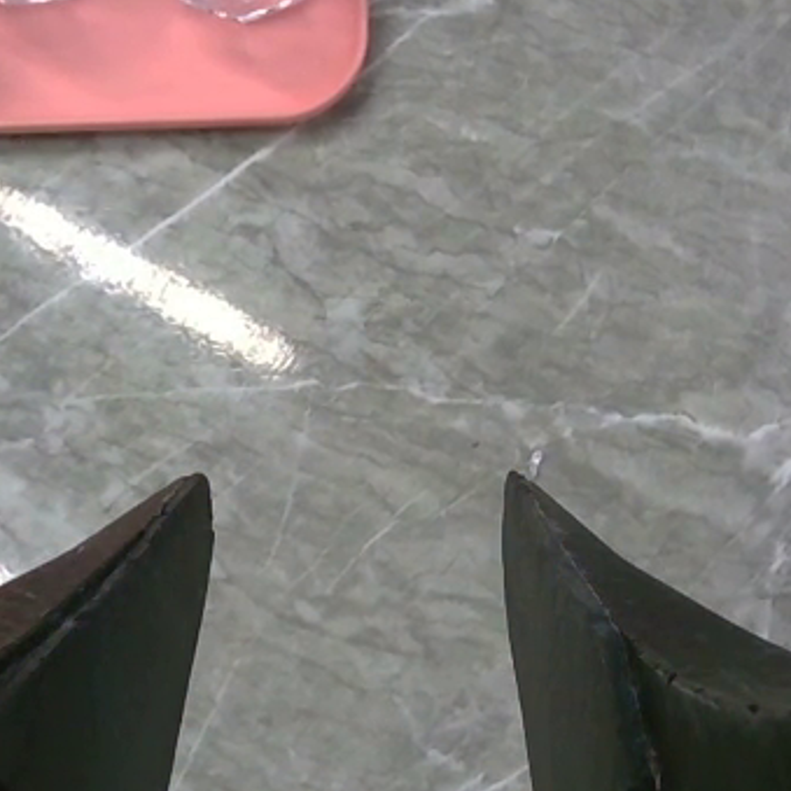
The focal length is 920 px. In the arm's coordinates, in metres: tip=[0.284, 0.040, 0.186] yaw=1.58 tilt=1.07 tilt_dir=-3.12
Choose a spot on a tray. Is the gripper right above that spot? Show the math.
Tray: pixel (120, 59)
Where the gripper would land: (390, 539)
Gap right in the picture ≈ -0.105 m
Gap up in the picture ≈ 0.183 m
Picture right, in the arm's axes = (cos(yaw), sin(yaw)) = (cos(1.58), sin(1.58)) = (-0.009, 1.000)
Picture up, in the arm's axes = (-sin(yaw), cos(yaw)) = (-1.000, -0.009)
Move = gap right · picture right + gap up · picture up = -0.105 · (-0.009, 1.000) + 0.183 · (-1.000, -0.009) = (-0.182, -0.107) m
Goal = tip + move = (0.284, 0.040) + (-0.182, -0.107) = (0.102, -0.067) m
Distance to move = √((-0.182)² + (-0.107)²) = 0.211 m
Lined up (within 0.02 m)? 0.211 ≥ 0.02, so no
